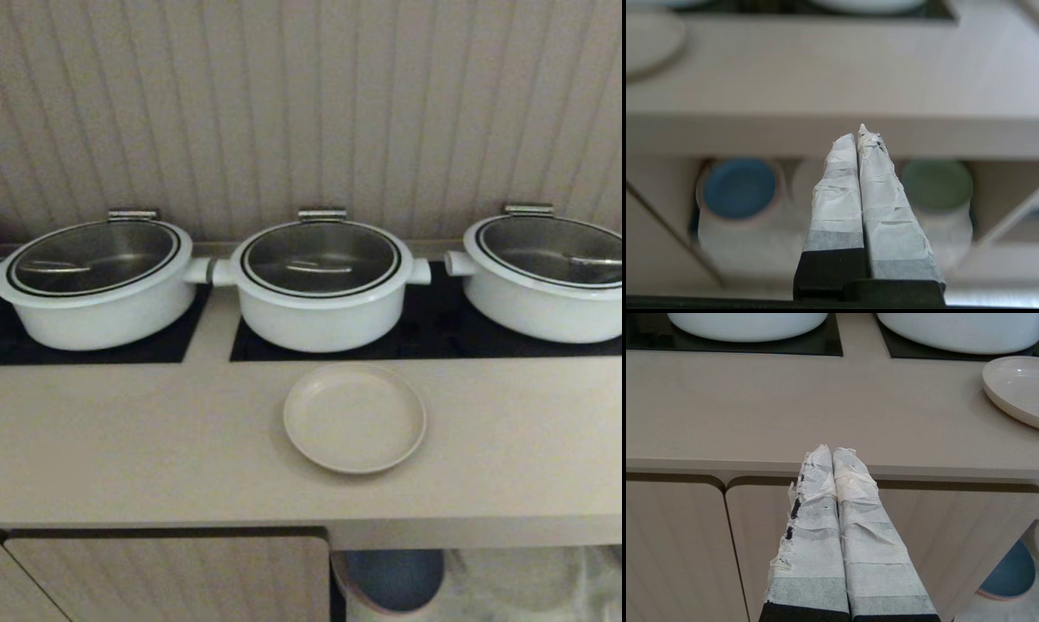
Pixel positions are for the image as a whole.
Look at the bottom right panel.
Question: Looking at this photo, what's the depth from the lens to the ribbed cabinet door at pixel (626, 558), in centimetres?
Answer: Around 49.9 centimetres.

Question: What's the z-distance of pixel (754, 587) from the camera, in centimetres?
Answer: Around 56.7 centimetres.

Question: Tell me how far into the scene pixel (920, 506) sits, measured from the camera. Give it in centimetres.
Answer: Around 43.9 centimetres.

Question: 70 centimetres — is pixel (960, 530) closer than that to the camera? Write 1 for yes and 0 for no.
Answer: 1

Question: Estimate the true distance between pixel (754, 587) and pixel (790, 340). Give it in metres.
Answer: Around 0.450 metres.

